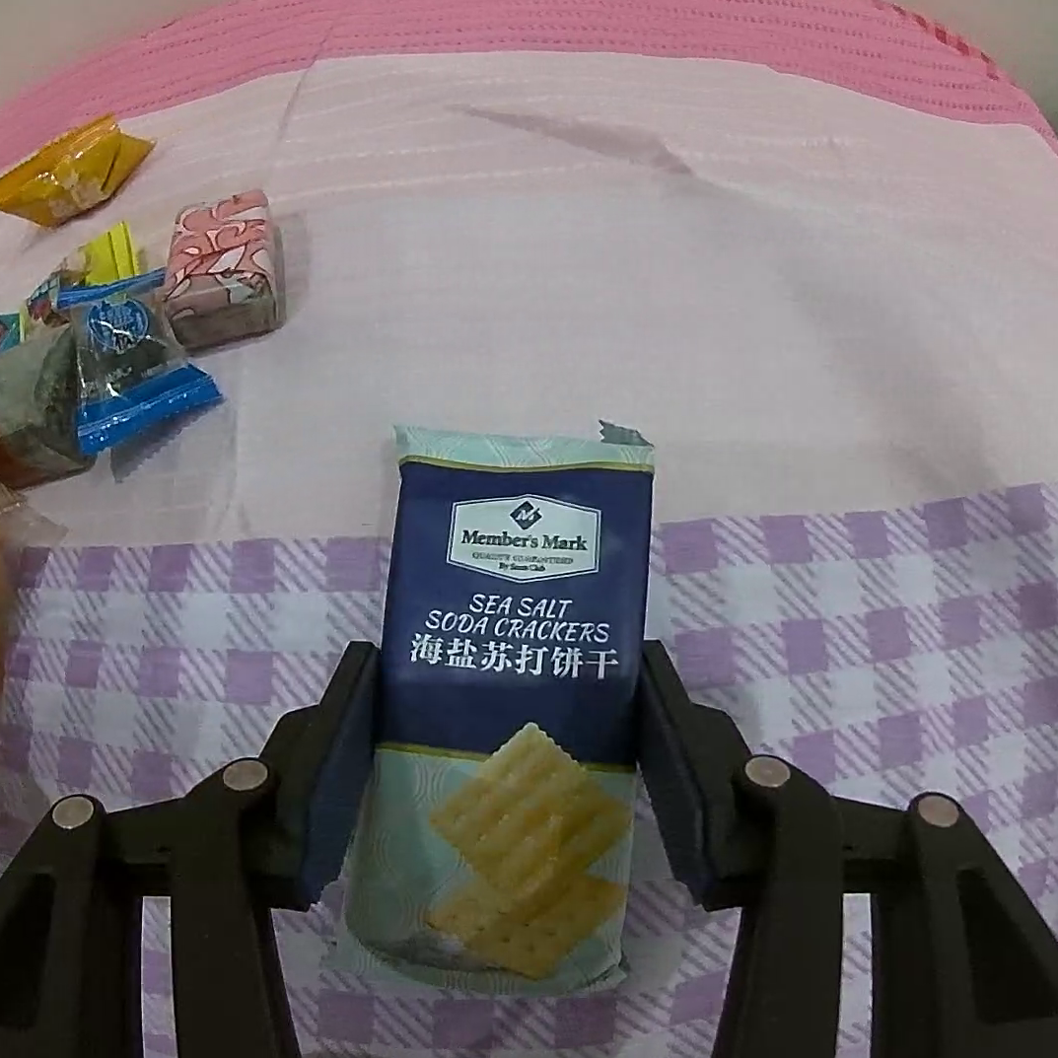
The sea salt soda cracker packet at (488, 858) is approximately 45mm in width.
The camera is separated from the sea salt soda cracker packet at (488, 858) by 91mm.
